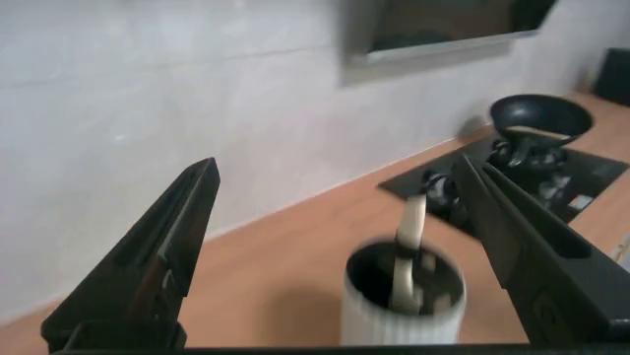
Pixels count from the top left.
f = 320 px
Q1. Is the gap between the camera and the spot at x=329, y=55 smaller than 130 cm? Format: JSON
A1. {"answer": true}

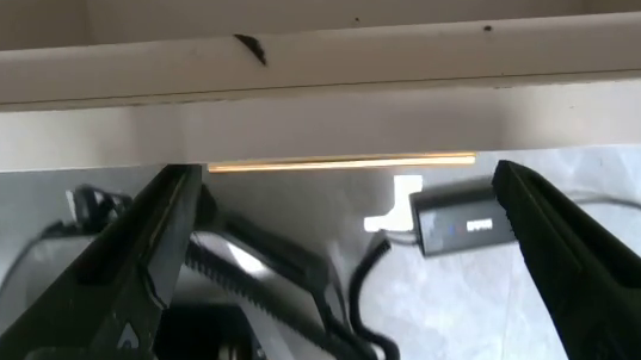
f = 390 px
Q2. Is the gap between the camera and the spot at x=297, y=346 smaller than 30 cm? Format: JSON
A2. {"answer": false}

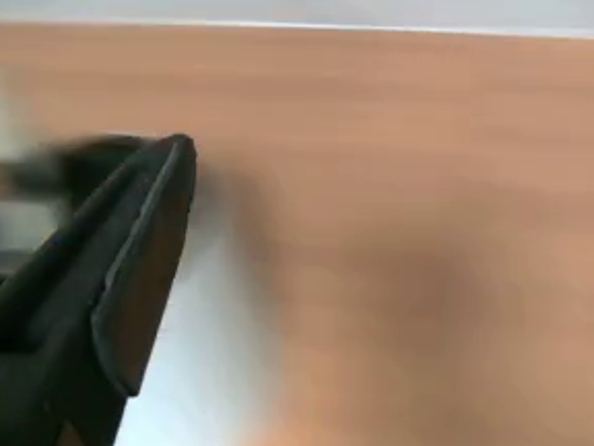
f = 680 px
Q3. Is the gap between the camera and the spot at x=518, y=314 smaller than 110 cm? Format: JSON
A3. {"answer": true}

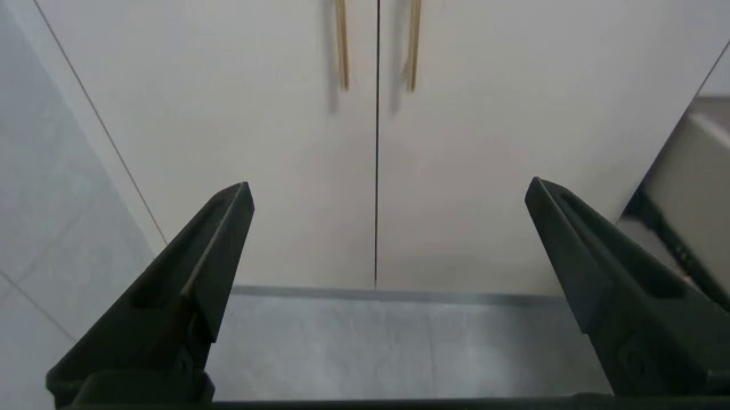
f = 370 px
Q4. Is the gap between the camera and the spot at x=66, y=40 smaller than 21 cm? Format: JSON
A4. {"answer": false}

